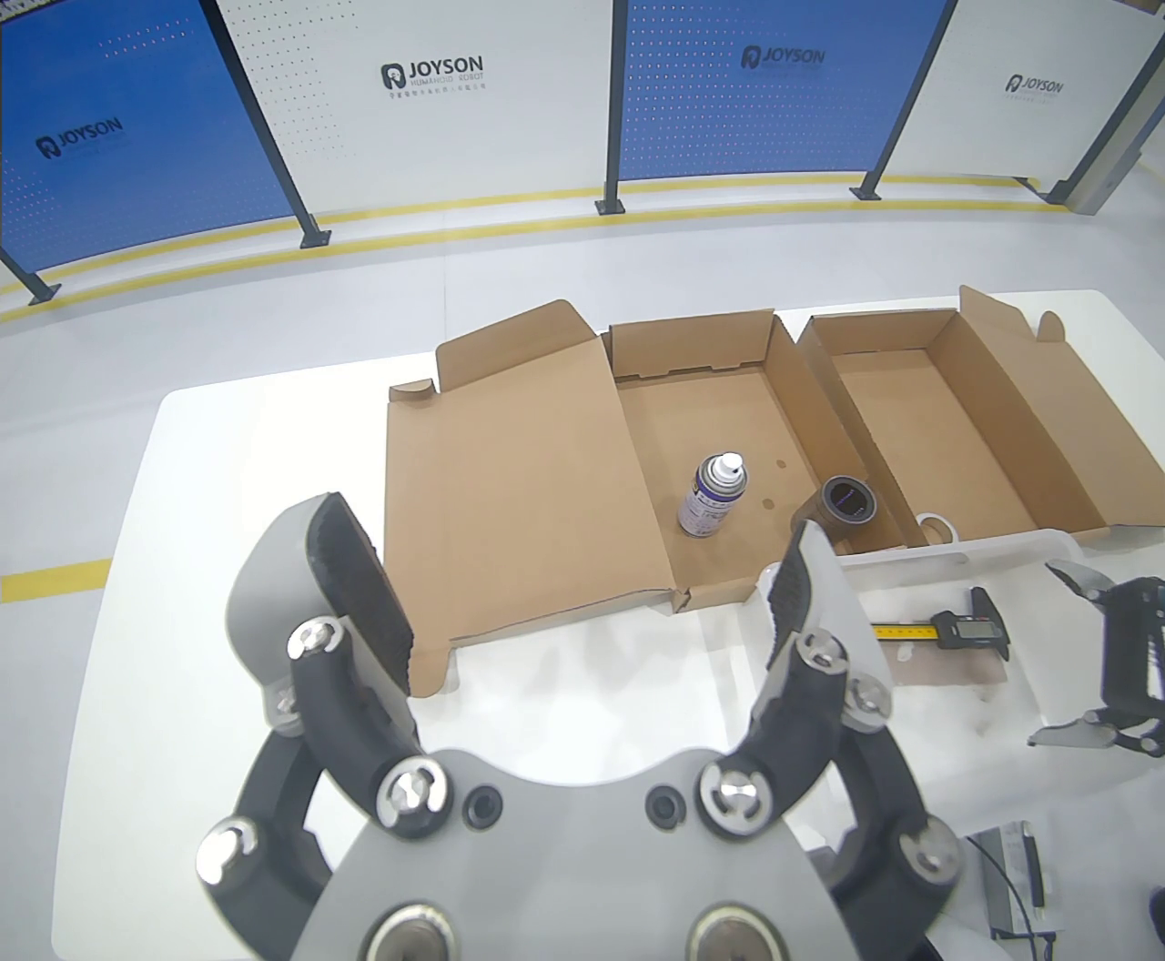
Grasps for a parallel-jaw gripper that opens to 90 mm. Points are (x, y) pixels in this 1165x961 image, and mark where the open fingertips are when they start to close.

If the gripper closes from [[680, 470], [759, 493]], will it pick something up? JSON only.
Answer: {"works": true}

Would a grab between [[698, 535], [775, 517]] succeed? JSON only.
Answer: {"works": false, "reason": "misses"}

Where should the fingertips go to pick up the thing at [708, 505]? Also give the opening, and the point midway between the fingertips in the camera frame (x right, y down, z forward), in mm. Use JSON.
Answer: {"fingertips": [[682, 492], [757, 478]], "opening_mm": 71, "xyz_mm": [132, -10, 386]}

